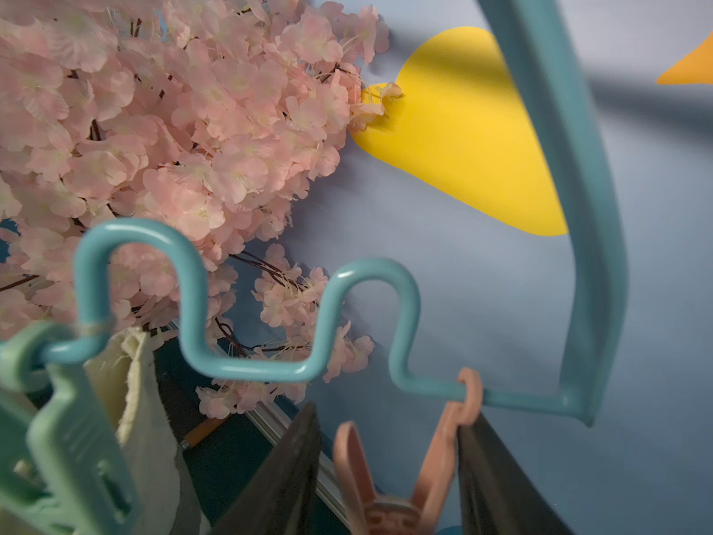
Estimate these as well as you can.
| depth at point (310, 114) | 245 millimeters |
| distance camera to point (586, 290) | 78 millimeters |
| distance from point (676, 312) to point (647, 196) | 88 millimeters |
| point (482, 430) range from camera | 80 millimeters |
